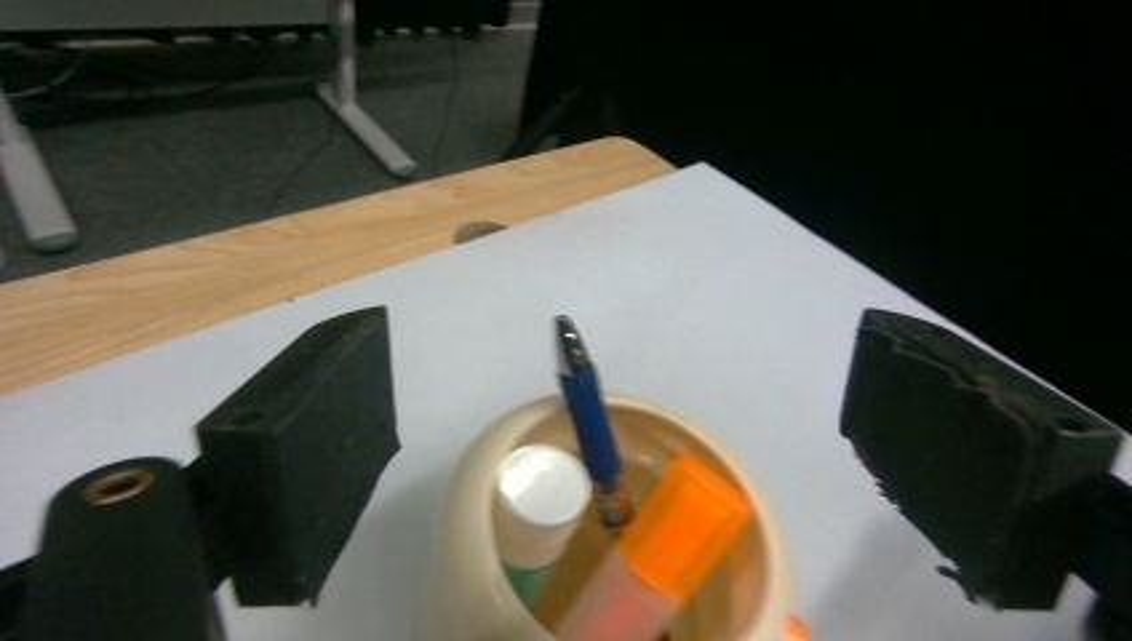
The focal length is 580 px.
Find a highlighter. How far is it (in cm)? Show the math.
Pixel: (692, 516)
Edges: (618, 542), (692, 595)
Span in the image = sqrt((692 - 618)**2 + (595 - 542)**2) = 91 px
Real span ~ 2.6 cm
Distance from the camera = focal length * real span / span in the image = 580 * 2.6 / 91 = 16.6 cm
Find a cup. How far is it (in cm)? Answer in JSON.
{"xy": [740, 607], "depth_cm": 15.6}
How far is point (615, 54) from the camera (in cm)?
141.3
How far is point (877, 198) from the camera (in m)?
1.054
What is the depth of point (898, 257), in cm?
104.9
